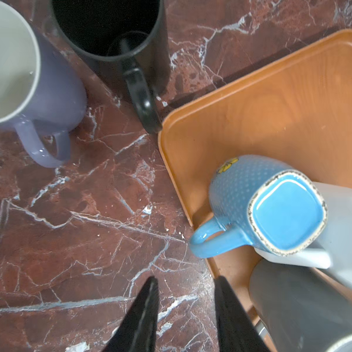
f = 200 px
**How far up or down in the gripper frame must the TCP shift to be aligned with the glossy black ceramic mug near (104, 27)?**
0.123m up

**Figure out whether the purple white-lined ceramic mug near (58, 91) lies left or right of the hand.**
left

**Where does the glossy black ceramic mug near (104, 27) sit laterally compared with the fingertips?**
0.079m left

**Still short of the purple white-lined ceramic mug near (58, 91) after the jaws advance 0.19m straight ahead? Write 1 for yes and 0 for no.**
0

